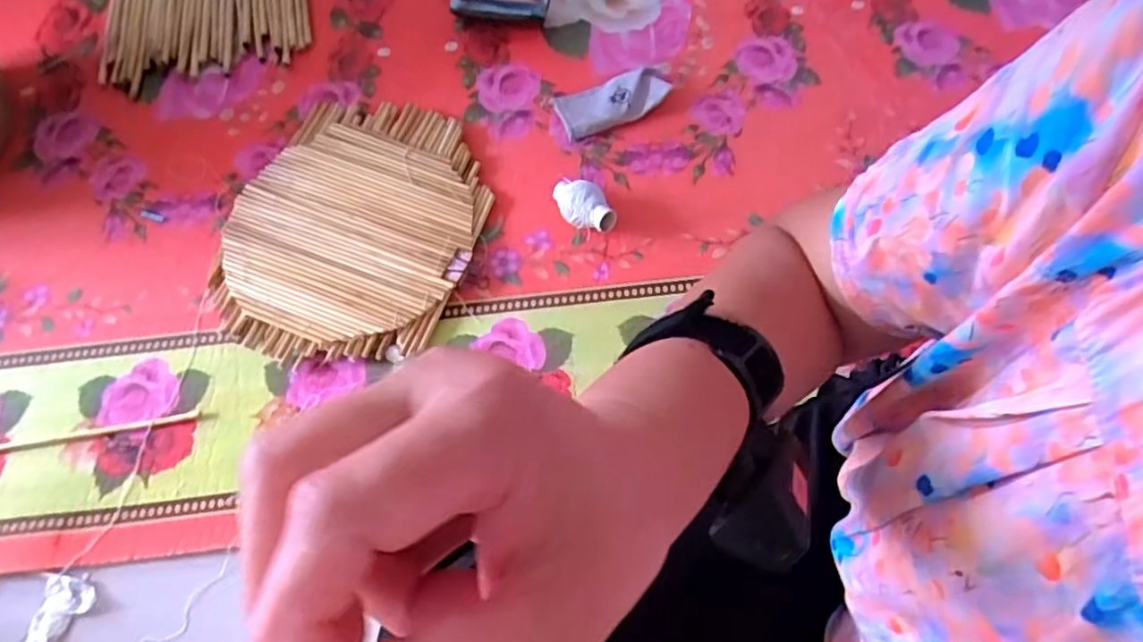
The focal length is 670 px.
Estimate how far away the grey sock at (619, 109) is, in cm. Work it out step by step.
Edges: (559, 121), (669, 82)
True size ≈ 17.5 cm
Apparent size = √((669 − 559)² + (121 − 82)²) = 117 px
Depth = focal length × true size / apparent size = 670 × 17.5 / 117 = 100.2 cm
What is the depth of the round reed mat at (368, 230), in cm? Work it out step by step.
Edges: (221, 230), (481, 230)
True size ≈ 35.4 cm
Apparent size = 481 − 221 = 260 px
Depth = focal length × true size / apparent size = 670 × 35.4 / 260 = 91.2 cm
